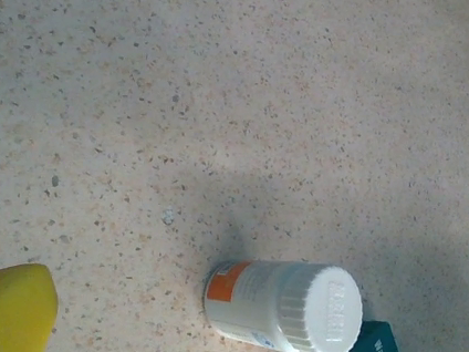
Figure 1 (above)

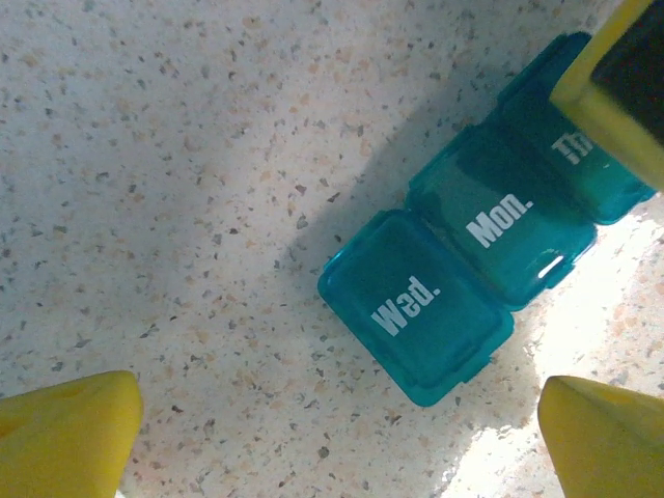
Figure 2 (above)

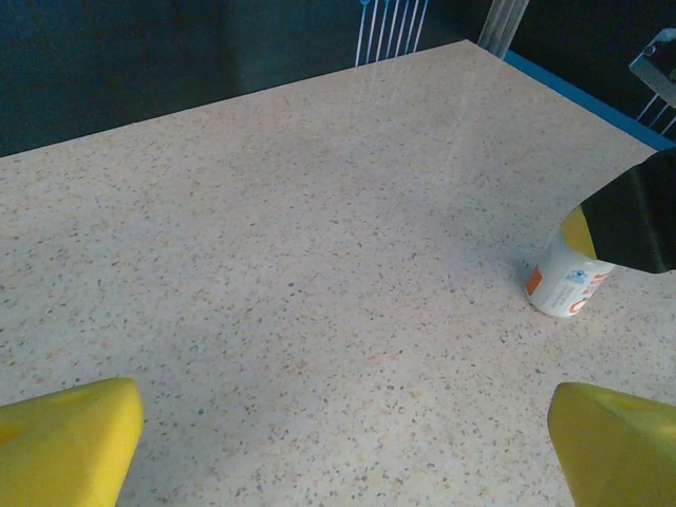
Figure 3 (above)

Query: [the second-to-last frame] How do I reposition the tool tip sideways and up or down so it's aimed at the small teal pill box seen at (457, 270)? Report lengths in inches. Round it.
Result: 1 to the right, 1 up
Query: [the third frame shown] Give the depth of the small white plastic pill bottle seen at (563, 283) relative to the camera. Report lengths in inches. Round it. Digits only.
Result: 12
